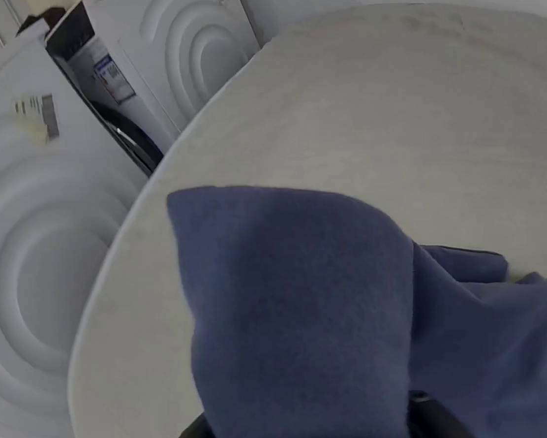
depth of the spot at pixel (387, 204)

8.2 in

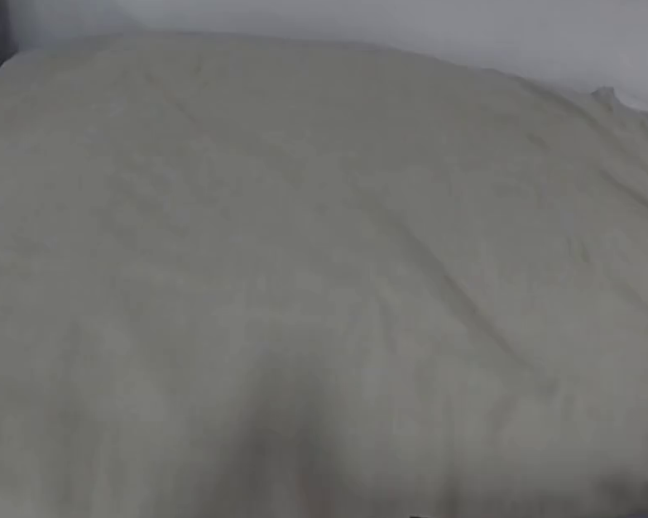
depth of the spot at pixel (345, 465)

9.3 in

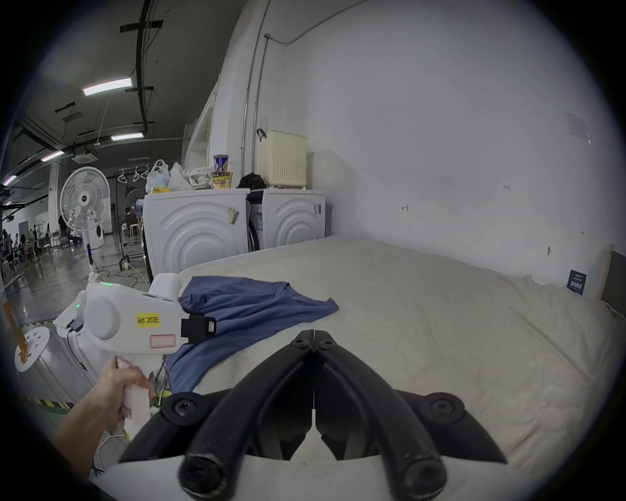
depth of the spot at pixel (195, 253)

32.3 in

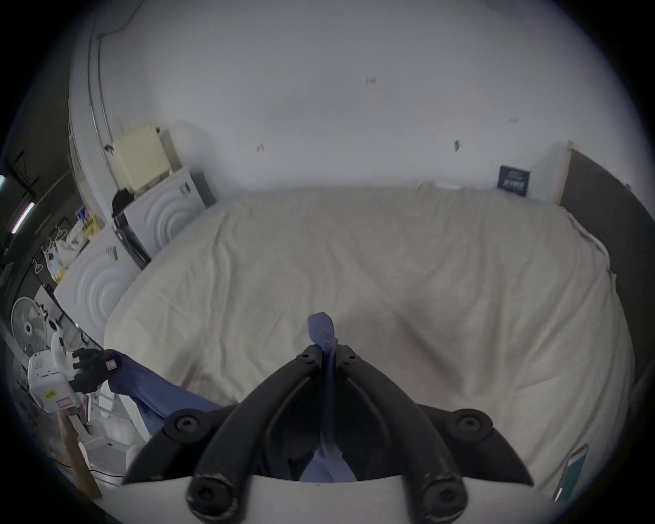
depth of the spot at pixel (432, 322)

11.7 in

